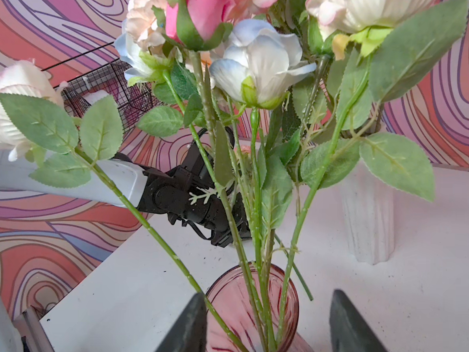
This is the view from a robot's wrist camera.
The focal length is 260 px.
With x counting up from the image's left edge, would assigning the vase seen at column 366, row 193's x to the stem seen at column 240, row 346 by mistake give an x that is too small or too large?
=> Too large.
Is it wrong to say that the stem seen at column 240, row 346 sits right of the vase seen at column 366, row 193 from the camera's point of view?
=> Yes.
